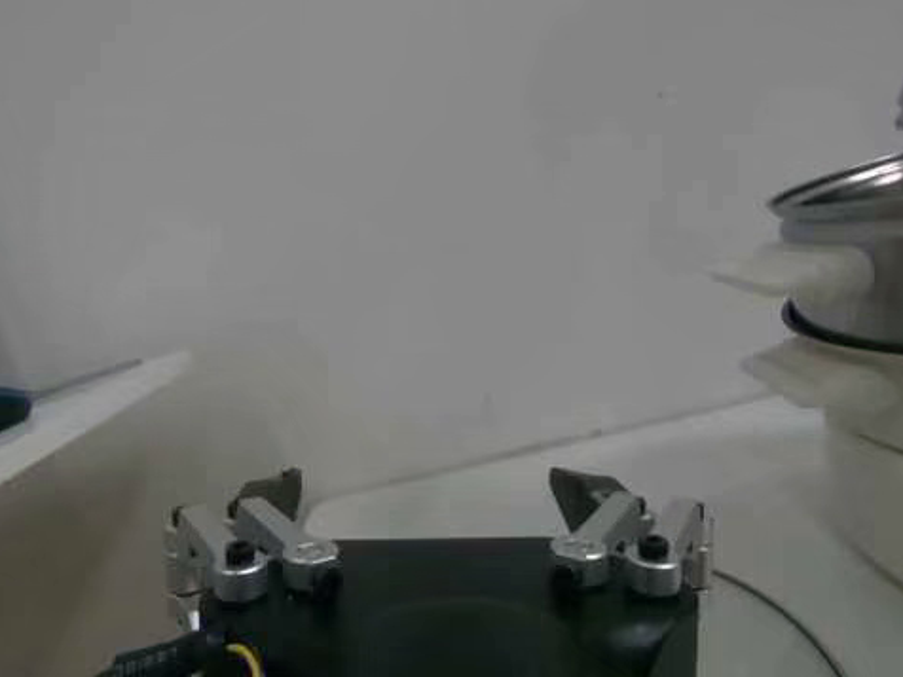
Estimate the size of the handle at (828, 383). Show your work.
Real size ≈ 7.7 cm
Endpoints: (757, 353), (886, 409)
Apparent size = √((886 − 757)² + (409 − 353)²) = 141 px
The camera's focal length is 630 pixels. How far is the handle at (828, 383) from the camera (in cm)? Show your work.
Distance = focal length × real size ÷ apparent size = 630 × 7.7 ÷ 141 = 34.4 cm
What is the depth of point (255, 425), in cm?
70.1
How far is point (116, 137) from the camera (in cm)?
65.3
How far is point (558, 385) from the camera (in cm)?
66.1
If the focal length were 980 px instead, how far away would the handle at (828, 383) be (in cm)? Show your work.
Distance = focal length × real size ÷ apparent size = 980 × 7.7 ÷ 141 = 53.5 cm
